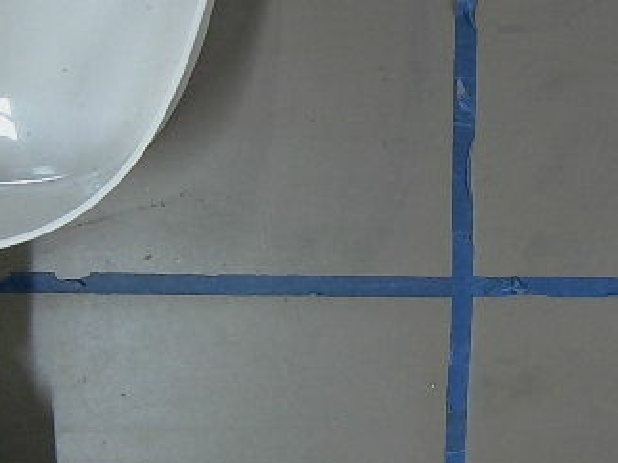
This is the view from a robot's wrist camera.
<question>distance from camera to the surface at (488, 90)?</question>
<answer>39.7 cm.</answer>
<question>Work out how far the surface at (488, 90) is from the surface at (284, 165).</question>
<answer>10.0 cm.</answer>
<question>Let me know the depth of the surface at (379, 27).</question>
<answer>39.6 cm.</answer>
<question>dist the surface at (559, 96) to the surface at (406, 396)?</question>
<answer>16.1 cm.</answer>
